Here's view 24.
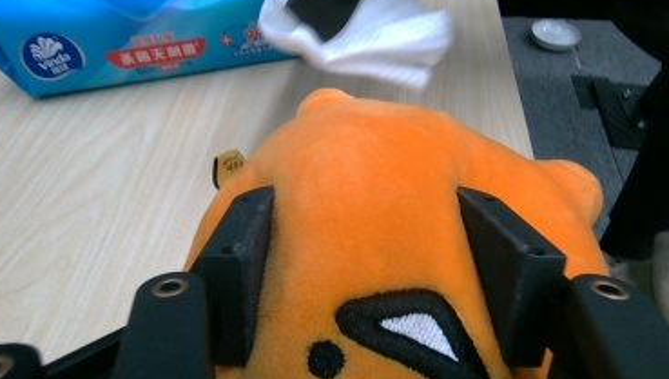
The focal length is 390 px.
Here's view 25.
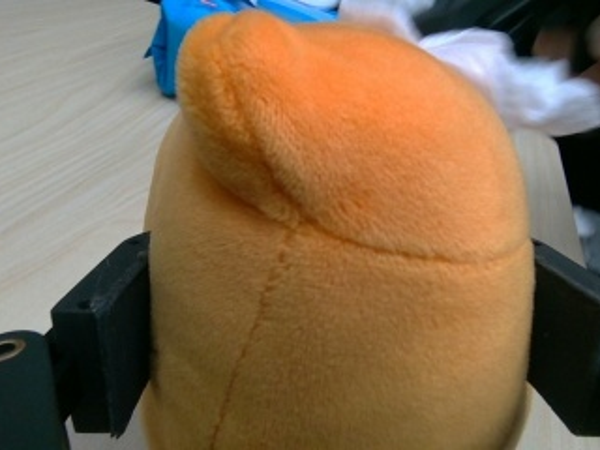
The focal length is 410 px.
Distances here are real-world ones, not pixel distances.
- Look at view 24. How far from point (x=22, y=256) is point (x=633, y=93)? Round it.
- 61 in
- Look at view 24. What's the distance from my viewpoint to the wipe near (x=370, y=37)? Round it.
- 6 in
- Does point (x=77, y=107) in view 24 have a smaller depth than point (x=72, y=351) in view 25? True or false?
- False
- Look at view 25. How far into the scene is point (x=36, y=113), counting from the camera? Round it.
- 11 in
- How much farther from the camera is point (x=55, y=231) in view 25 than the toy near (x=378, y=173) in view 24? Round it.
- 4 in
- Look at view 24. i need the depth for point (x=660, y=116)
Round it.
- 11 in
